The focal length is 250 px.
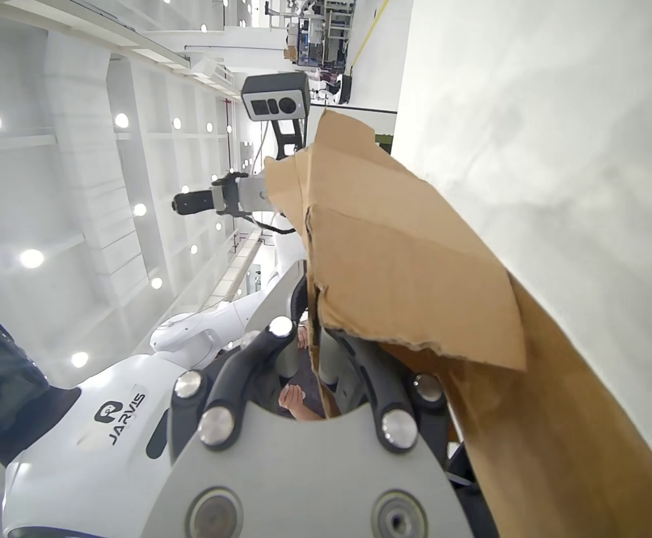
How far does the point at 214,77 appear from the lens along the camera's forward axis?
5.28 metres

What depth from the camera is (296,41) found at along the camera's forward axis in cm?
456.3

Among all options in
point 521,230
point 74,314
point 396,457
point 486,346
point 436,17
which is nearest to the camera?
point 396,457

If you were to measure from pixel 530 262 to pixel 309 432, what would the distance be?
9.80 inches

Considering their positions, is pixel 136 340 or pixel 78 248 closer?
pixel 78 248

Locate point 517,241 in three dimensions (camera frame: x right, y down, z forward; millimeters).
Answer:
(193, -17, 222)

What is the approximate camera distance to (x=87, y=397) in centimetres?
33.7

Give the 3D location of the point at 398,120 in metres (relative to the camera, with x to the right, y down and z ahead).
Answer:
(0.190, -0.325, 0.551)

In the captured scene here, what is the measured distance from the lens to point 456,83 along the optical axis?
318 mm

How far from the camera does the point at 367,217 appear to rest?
84mm

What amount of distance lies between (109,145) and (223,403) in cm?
584.4

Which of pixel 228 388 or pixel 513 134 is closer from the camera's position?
pixel 228 388

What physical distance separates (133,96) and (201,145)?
2212 millimetres

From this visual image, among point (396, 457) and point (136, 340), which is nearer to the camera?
point (396, 457)

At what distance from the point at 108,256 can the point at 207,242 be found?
9.277 feet

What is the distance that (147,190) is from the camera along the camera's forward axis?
484.1cm

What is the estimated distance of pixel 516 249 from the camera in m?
0.22

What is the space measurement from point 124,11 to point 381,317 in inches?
245.49

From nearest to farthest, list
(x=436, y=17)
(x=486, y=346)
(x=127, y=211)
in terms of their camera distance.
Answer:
1. (x=486, y=346)
2. (x=436, y=17)
3. (x=127, y=211)

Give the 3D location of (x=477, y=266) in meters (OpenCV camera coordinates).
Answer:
(0.060, 0.002, 0.088)

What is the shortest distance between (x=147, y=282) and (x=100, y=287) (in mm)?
876

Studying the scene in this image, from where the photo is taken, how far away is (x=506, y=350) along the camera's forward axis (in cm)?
7.7

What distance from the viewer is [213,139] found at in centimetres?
691.5
